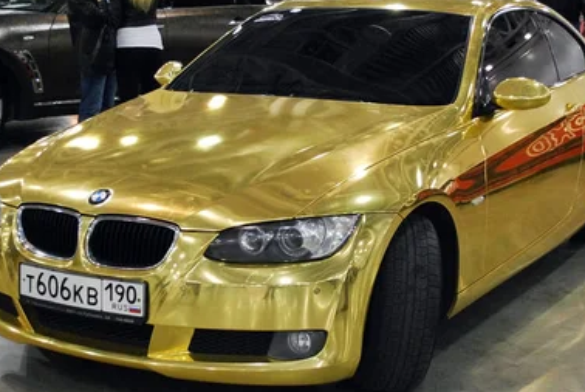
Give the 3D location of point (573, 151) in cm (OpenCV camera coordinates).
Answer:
(119, -19, 422)

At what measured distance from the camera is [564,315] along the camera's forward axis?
4086 mm

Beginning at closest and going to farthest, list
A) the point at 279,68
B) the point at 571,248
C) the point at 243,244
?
the point at 243,244 < the point at 279,68 < the point at 571,248

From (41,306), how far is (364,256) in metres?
0.98

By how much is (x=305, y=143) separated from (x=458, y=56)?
861 mm

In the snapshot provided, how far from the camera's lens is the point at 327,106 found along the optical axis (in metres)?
3.59

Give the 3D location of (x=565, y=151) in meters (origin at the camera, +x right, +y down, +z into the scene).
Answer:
(1.14, -0.19, 4.13)

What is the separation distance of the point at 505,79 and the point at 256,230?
1431mm

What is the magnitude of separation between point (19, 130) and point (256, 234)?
20.2ft

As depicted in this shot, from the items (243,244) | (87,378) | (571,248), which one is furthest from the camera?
(571,248)

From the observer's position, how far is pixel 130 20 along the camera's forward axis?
625 cm

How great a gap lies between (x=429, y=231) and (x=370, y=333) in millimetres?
376

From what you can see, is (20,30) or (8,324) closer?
(8,324)

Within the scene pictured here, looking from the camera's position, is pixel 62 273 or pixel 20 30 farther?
pixel 20 30

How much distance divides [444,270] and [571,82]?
1513mm

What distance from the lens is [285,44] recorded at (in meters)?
4.10

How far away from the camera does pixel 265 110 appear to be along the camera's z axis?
3597 millimetres

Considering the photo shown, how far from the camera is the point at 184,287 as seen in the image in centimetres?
275

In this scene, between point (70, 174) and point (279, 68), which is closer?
point (70, 174)

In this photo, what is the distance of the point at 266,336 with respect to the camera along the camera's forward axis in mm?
2796

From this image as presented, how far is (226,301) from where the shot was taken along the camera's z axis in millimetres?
2734

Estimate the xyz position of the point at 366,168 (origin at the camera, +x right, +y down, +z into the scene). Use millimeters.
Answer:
(223, -85, 3022)

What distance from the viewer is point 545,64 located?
14.0ft
